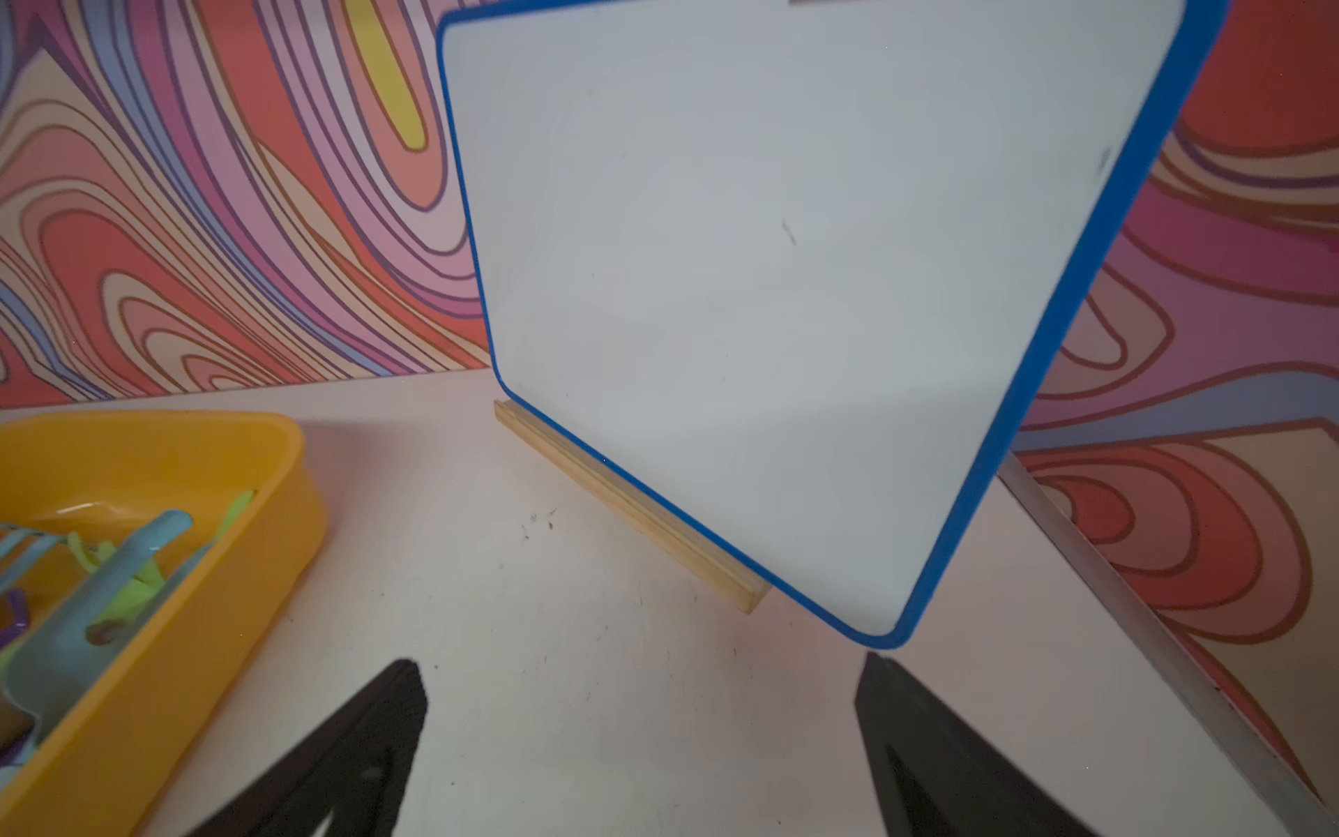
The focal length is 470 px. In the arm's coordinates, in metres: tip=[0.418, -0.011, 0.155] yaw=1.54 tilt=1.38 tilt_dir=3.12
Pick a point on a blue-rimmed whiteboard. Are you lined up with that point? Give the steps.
Blue-rimmed whiteboard: pixel (796, 289)
Spot straight below the gripper: below the image
Error right in the image ~ 0.050 m
Error up in the image ~ 0.106 m
Image right, in the arm's axes = (cos(yaw), sin(yaw)) = (cos(1.54), sin(1.54)) = (0.031, 1.000)
Image up, in the arm's axes = (-sin(yaw), cos(yaw)) = (-1.000, 0.031)
Move = error right * image right + error up * image up = 0.050 * (0.031, 1.000) + 0.106 * (-1.000, 0.031) = (-0.104, 0.053) m
New position = tip + move = (0.418, -0.011) + (-0.104, 0.053) = (0.314, 0.042) m
Distance to move = sqrt((-0.104)**2 + 0.053**2) = 0.117 m
Lined up (within 0.02 m)? 0.117 >= 0.02, so no
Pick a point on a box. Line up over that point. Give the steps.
Box: pixel (217, 464)
Spot straight below the gripper: below the image
Error right in the image ~ -0.297 m
Error up in the image ~ 0.186 m
Image right, in the arm's axes = (cos(yaw), sin(yaw)) = (cos(1.54), sin(1.54)) = (0.031, 1.000)
Image up, in the arm's axes = (-sin(yaw), cos(yaw)) = (-1.000, 0.031)
Move = error right * image right + error up * image up = -0.297 * (0.031, 1.000) + 0.186 * (-1.000, 0.031) = (-0.195, -0.291) m
New position = tip + move = (0.418, -0.011) + (-0.195, -0.291) = (0.223, -0.302) m
Distance to move = sqrt((-0.195)**2 + (-0.291)**2) = 0.350 m
Lined up before the move (within 0.02 m)? 0.350 >= 0.02, so no
